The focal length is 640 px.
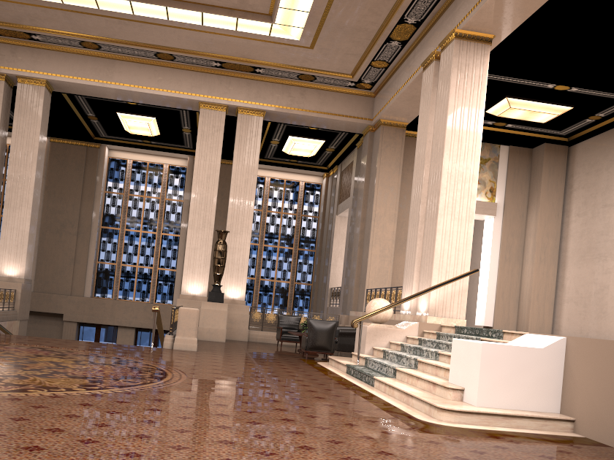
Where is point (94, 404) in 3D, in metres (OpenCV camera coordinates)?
(-1.79, 1.46, 5.28)

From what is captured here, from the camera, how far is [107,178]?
24.5 m

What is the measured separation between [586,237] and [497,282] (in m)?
2.72

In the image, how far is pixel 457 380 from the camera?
279 inches

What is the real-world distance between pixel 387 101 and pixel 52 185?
1319 centimetres

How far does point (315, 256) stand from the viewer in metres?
25.4

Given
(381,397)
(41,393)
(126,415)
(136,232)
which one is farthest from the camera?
(136,232)

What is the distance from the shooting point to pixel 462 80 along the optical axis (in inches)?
479

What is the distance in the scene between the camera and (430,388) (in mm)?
7488

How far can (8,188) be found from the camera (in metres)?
16.9

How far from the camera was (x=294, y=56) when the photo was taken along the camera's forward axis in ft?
54.8

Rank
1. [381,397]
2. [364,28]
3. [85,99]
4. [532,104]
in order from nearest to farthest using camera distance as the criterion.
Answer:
[381,397] → [364,28] → [532,104] → [85,99]

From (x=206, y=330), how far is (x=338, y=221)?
867cm

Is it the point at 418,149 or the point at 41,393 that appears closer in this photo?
the point at 41,393

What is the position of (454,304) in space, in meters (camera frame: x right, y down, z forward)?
(2.68, 1.35, 11.68)

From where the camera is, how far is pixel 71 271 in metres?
23.3

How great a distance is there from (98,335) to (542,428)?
19816 millimetres

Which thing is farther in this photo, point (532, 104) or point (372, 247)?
point (372, 247)

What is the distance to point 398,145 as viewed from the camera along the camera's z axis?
17890 millimetres

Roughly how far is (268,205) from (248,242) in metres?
7.76

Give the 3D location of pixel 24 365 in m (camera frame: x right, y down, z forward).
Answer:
(-3.34, 1.60, 7.43)

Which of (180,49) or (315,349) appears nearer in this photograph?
(315,349)

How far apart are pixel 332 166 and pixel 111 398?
19076mm
